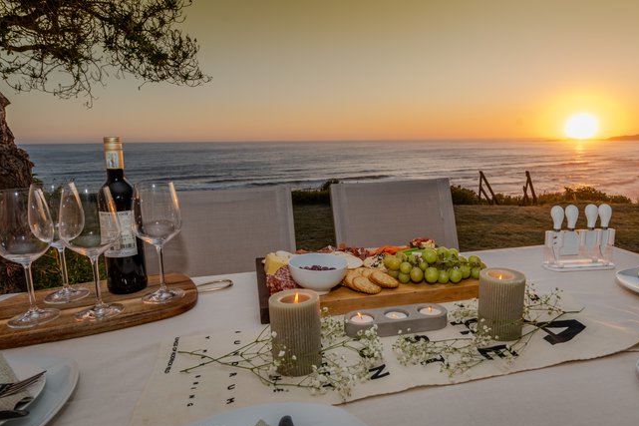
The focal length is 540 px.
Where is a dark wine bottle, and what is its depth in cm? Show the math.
Location: (128, 242)
Edge pixels: (112, 137), (130, 292)
Size in pixels = √((130 − 112)² + (292 − 137)²) = 156 px
True size ≈ 31.0 cm
Distance = focal length × true size ÷ size in pixels = 540 × 31.0 ÷ 156 = 107.3 cm
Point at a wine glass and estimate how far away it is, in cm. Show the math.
Location: (21, 240)
Edge pixels: (13, 190), (35, 324)
Size in pixels = √((35 − 13)² + (324 − 190)²) = 136 px
True size ≈ 22.4 cm
Distance = focal length × true size ÷ size in pixels = 540 × 22.4 ÷ 136 = 88.9 cm
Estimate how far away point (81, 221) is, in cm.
92.6
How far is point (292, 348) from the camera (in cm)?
72.3
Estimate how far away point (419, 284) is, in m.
1.058
